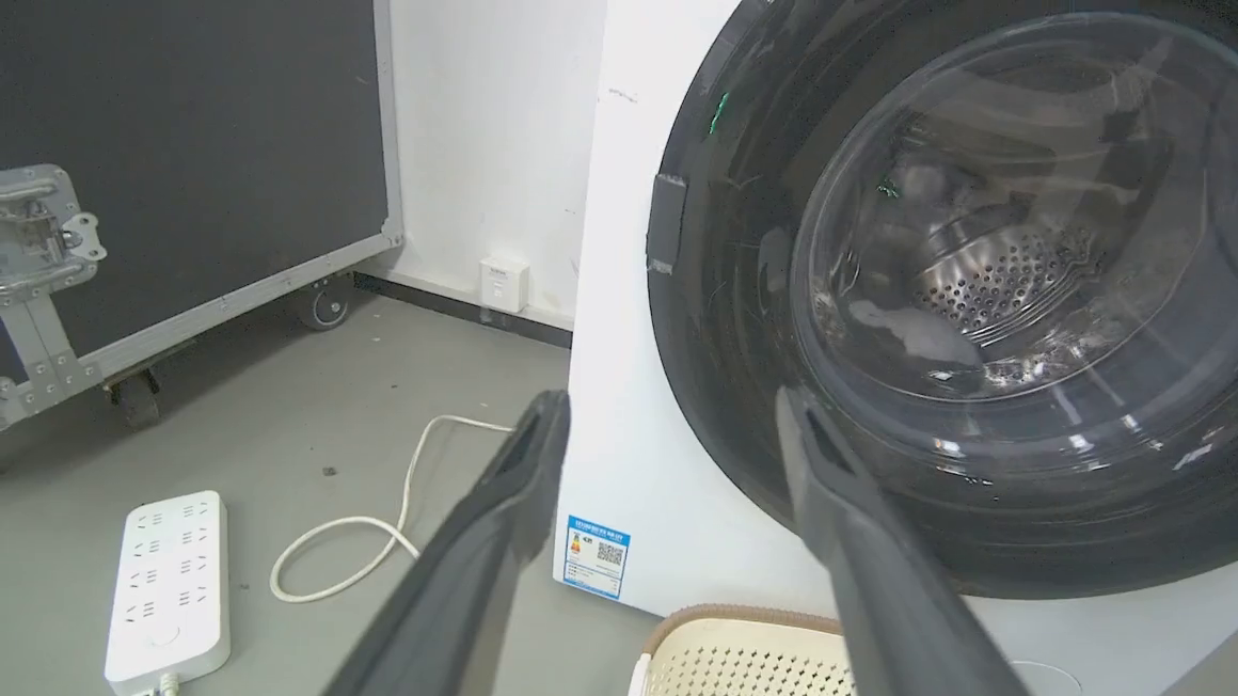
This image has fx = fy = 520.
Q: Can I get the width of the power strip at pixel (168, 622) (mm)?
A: 108mm.
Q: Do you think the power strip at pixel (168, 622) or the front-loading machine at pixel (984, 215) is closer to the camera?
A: The front-loading machine.
